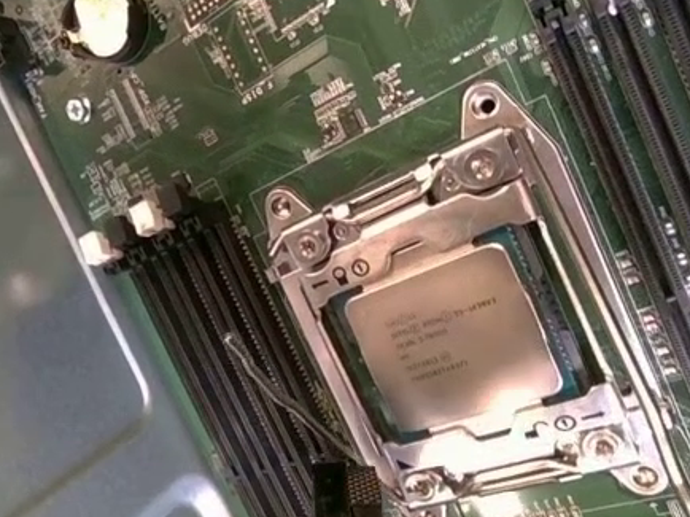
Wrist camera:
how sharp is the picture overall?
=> it's a bit soft and blurry, so the small printed text is hard to read.
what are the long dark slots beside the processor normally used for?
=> holding memory modules
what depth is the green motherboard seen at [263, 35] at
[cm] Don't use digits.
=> Sixteen centimetres
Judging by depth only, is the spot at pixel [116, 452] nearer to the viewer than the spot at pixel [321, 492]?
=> No
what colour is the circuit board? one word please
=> green
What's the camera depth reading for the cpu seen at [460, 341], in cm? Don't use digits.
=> Fifteen centimetres
